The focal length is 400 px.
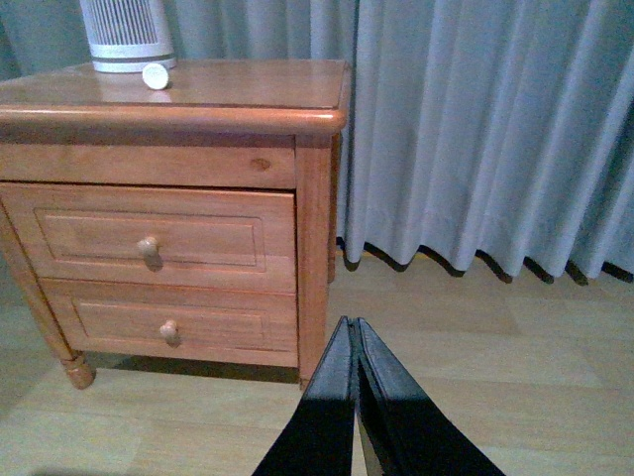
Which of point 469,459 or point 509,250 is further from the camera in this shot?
point 509,250

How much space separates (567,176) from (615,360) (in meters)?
0.393

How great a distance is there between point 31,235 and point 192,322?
245 millimetres

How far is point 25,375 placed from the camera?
0.747 m

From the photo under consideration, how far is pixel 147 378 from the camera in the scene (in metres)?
0.742

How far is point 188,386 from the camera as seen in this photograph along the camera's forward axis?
72.6 cm

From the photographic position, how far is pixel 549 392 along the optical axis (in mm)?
719

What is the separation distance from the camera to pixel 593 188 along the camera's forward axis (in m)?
0.869

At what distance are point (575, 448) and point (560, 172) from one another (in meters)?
0.551

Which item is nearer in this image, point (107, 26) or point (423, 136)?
point (107, 26)

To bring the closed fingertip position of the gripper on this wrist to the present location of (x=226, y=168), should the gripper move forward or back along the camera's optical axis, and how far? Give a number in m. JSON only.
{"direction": "forward", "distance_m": 0.362}

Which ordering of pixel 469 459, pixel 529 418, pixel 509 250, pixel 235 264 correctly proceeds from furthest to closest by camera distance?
pixel 509 250
pixel 529 418
pixel 235 264
pixel 469 459

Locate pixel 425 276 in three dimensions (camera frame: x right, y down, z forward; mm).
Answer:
(278, 86, 1015)

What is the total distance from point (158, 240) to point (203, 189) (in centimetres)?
9.8

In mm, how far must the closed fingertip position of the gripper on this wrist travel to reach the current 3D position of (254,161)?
382

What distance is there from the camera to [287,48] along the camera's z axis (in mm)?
805

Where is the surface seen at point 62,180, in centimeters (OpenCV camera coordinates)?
(-31.4, -7.6, 48.2)

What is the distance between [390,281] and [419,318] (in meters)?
0.146

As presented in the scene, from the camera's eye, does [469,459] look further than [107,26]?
No

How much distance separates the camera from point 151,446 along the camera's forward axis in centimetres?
62.9

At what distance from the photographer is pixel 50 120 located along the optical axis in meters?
0.427

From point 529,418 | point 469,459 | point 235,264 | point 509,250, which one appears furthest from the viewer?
point 509,250

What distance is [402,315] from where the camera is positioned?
890mm

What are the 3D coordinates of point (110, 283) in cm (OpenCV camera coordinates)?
(-29.3, 5.7, 55.6)

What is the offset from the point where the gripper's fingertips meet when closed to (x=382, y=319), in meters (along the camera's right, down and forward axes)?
(0.138, 0.149, 0.777)

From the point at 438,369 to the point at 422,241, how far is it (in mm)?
358

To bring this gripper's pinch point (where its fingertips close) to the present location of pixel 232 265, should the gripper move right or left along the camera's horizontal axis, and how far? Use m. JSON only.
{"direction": "left", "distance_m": 0.122}
